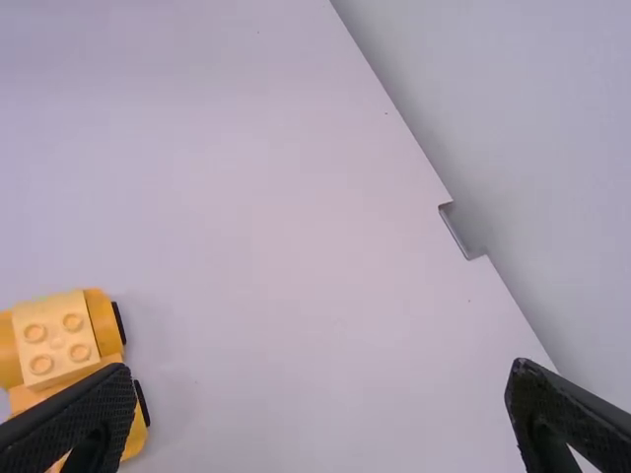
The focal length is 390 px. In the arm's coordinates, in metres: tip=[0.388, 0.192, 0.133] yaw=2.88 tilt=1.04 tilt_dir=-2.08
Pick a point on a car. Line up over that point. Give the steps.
Car: pixel (64, 340)
Spot straight below the gripper: (209, 433)
Gap right in the picture ≈ -0.083 m
Gap up in the picture ≈ 0.036 m
Picture right, in the arm's axes = (cos(yaw), sin(yaw)) = (cos(2.88), sin(2.88)) = (-0.966, 0.259)
Picture up, in the arm's axes = (-sin(yaw), cos(yaw)) = (-0.259, -0.966)
Move = gap right × picture right + gap up × picture up = -0.083 × (-0.966, 0.259) + 0.036 × (-0.259, -0.966) = (0.071, -0.056) m
Goal = tip + move = (0.388, 0.192) + (0.071, -0.056) = (0.459, 0.136) m
Length of the move = √(0.071² + (-0.056)²) = 0.090 m
Lined up before the move (within 0.02 m)? 0.090 ≥ 0.02, so no
